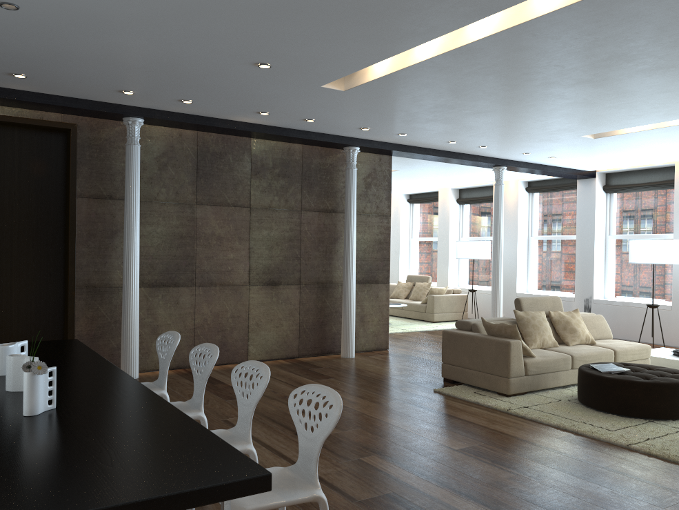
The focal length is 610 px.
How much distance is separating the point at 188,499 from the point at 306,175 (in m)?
6.76

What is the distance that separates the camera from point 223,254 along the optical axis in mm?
7699

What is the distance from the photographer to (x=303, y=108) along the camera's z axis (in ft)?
21.8

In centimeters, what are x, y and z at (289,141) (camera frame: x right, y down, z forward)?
(-65, -149, 802)

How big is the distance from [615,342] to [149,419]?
6.53 metres

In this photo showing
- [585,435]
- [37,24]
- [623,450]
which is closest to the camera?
[37,24]

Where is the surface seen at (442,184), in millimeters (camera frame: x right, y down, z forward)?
(2289, -1567, 13618)

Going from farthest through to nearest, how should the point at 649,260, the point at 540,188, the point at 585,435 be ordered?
the point at 540,188, the point at 649,260, the point at 585,435

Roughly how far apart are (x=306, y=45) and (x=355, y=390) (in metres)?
3.54

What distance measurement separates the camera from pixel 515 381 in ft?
20.3

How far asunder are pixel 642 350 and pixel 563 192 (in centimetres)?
542

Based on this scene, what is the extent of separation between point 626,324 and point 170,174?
8065 mm

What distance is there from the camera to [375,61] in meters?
4.96

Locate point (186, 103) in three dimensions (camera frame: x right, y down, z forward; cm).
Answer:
(-163, -160, 651)

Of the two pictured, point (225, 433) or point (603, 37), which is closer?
point (225, 433)

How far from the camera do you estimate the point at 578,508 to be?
350 cm

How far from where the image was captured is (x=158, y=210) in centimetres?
725

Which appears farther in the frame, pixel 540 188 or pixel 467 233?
pixel 467 233

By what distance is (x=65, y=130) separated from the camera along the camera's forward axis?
6.78 metres

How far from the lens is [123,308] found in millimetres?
6812

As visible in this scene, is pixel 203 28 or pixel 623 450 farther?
pixel 623 450

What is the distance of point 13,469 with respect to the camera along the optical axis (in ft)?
6.47

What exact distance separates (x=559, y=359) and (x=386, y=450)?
288 cm
